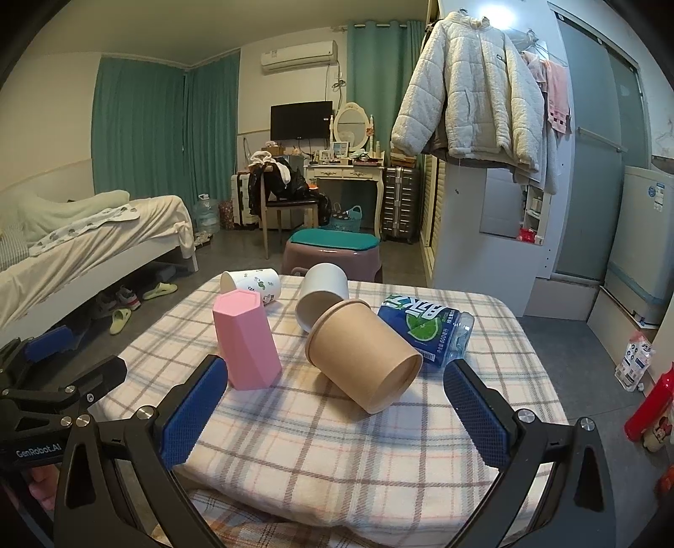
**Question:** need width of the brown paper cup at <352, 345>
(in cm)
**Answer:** approximately 7.2 cm

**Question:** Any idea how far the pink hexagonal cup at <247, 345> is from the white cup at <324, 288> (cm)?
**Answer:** approximately 12.6 cm

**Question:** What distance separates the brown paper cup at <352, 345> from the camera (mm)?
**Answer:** approximately 222 mm

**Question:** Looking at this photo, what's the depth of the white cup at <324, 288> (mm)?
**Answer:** approximately 322 mm

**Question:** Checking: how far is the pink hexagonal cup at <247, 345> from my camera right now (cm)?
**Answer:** approximately 23.1 cm

